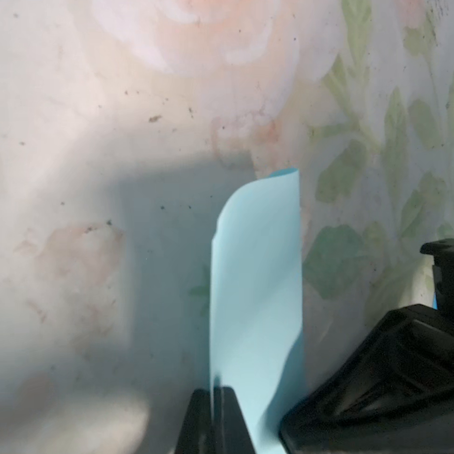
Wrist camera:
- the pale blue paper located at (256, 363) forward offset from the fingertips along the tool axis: 1.4 cm
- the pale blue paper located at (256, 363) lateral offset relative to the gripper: right 1.5 cm
